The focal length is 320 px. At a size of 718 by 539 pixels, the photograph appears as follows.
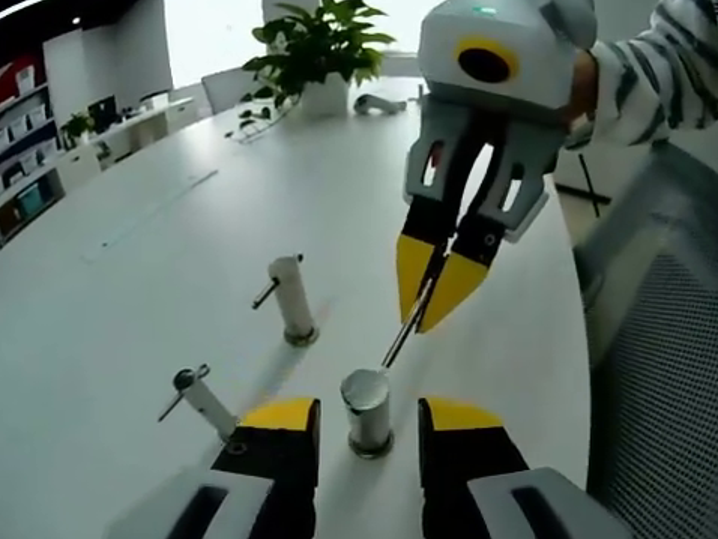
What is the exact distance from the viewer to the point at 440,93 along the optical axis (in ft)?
0.486

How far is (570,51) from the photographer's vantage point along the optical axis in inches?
3.63

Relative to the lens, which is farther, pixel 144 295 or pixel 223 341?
pixel 144 295

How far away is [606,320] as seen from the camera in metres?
0.230

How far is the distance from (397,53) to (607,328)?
251.1cm

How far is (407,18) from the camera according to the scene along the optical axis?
1842 millimetres

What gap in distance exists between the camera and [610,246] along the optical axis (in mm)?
245

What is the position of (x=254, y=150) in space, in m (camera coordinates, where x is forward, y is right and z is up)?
(0.608, -0.219, 0.247)

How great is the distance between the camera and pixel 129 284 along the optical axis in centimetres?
29.0

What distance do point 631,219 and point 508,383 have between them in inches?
7.98

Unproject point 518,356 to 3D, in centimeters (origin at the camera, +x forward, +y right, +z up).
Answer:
(20.0, 11.3, -6.3)

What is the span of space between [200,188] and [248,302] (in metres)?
0.322

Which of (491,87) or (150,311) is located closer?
(491,87)

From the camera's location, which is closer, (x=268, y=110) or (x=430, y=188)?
(x=430, y=188)

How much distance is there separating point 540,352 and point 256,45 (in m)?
3.480

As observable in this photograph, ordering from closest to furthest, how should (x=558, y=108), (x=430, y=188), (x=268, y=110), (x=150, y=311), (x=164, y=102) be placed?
(x=558, y=108) → (x=430, y=188) → (x=150, y=311) → (x=268, y=110) → (x=164, y=102)

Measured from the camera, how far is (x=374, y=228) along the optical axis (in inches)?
13.38

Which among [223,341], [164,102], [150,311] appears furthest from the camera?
[164,102]

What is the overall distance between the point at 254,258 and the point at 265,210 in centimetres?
10.3

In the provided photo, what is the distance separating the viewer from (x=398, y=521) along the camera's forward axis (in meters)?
0.126

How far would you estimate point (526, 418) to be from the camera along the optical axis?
16.4cm

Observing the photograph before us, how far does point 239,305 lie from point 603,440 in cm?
32.0

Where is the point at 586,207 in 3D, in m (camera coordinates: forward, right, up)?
(1.828, 1.627, 0.431)
